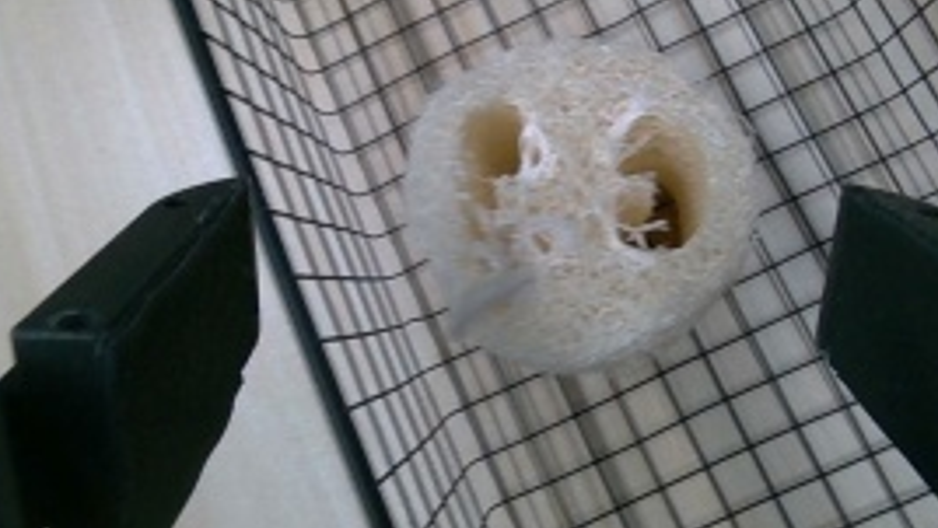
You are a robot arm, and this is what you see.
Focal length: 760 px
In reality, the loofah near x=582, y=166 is 5.8 cm wide.
